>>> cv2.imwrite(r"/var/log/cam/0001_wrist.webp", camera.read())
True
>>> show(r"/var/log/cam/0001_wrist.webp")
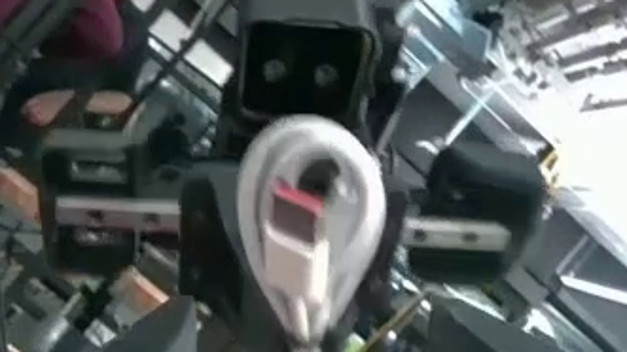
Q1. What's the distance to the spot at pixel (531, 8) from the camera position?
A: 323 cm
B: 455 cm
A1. A

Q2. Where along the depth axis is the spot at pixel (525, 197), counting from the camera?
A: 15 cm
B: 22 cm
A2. B

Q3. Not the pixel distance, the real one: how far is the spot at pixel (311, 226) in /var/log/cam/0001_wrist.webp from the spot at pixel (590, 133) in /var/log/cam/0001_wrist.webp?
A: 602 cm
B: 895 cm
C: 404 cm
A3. C

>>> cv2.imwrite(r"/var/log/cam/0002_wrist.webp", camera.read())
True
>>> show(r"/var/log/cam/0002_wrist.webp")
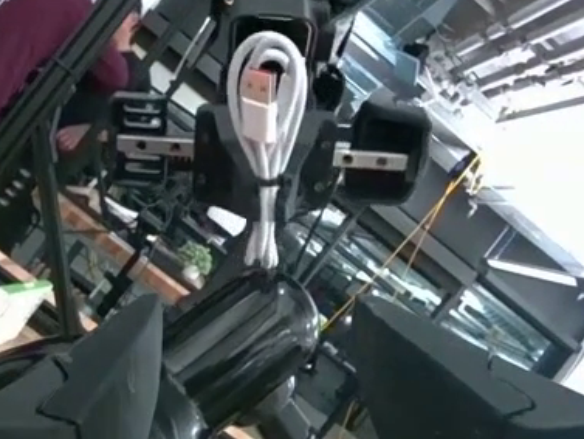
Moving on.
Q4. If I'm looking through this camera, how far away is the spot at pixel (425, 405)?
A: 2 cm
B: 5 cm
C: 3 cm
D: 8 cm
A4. D

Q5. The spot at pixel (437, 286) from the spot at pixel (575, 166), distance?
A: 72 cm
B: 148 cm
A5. B

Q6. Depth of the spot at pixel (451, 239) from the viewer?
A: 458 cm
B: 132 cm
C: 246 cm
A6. A

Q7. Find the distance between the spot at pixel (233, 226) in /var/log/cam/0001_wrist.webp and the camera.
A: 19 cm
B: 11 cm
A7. A

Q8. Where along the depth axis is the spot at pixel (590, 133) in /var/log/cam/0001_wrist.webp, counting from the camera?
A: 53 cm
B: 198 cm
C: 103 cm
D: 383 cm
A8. D

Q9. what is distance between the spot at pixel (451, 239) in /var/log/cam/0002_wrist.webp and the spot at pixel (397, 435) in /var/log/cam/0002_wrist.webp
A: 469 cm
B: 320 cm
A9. A

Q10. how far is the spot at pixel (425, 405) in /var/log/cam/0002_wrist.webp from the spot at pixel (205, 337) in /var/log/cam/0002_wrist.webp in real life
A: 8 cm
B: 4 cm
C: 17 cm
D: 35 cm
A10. C

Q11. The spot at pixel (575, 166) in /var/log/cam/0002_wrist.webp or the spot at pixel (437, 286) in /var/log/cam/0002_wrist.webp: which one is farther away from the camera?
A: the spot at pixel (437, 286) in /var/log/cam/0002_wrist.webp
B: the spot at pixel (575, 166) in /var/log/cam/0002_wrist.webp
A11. A

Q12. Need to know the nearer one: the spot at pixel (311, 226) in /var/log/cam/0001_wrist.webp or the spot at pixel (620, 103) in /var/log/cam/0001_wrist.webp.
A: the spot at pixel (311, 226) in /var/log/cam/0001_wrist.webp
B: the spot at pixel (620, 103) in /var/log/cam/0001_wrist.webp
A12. A

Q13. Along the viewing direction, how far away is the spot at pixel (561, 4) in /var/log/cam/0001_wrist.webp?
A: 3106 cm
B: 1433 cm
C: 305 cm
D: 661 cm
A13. C

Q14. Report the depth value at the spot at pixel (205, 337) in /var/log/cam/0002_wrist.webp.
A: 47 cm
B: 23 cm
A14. B

